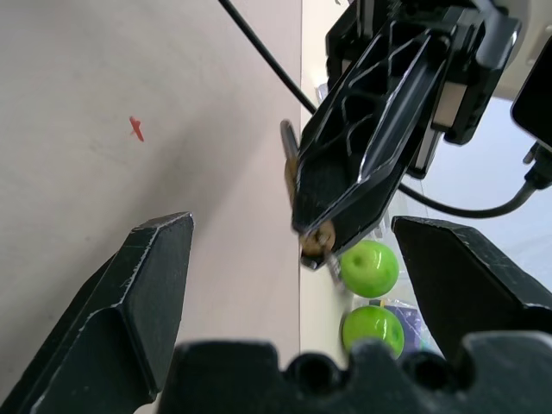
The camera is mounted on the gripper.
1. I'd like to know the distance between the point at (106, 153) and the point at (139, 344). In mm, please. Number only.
157
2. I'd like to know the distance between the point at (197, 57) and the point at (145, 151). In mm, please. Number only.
107
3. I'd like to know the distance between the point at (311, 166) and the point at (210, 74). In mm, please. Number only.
226
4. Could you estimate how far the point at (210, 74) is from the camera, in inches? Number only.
11.2
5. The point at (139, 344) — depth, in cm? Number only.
6.1
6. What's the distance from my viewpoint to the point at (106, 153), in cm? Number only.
19.0
